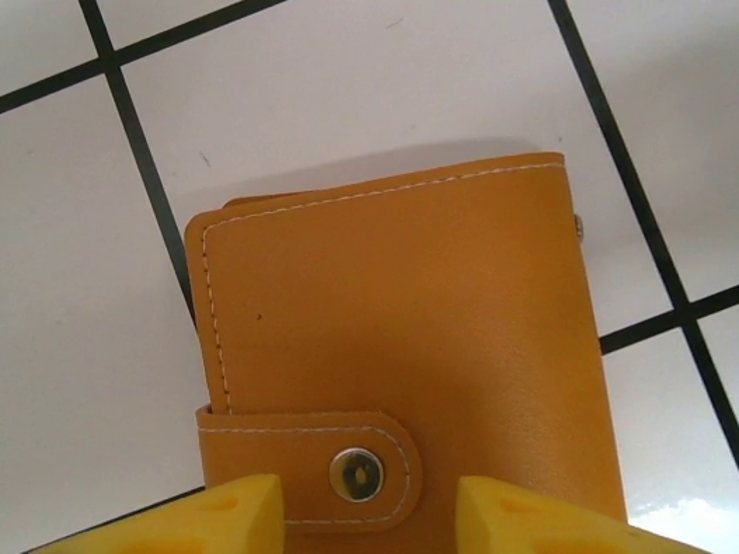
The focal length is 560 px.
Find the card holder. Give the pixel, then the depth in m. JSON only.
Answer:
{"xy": [393, 312], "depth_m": 0.101}

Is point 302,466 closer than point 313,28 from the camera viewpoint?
Yes

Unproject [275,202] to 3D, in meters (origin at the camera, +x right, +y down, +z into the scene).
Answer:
(-0.018, -0.014, 0.105)

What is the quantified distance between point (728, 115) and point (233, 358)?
4.63 inches

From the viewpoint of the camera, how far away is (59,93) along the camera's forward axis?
0.13 meters

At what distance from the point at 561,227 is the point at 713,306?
4.4cm

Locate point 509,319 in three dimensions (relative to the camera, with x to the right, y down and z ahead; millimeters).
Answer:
(26, 8, 101)

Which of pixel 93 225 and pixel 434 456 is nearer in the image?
pixel 434 456

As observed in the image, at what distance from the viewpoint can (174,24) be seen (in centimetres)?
12.8

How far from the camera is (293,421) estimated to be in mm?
98

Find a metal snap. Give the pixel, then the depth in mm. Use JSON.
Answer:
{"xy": [358, 474], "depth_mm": 97}

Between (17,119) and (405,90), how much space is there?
9.0cm

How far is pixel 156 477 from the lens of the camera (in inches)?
4.75

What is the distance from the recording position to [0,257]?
0.12 metres

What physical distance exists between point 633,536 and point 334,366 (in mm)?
53

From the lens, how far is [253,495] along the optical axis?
0.08m

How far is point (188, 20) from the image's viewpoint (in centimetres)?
12.8

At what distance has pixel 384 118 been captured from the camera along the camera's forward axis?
12.5 cm
